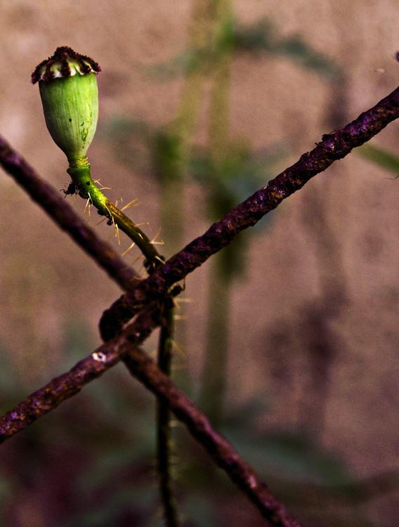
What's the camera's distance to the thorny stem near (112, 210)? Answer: That's 4.3 inches.
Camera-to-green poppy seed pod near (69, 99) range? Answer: I'd say 4.2 inches.
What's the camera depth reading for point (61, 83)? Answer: Somewhere near 4.2 inches.
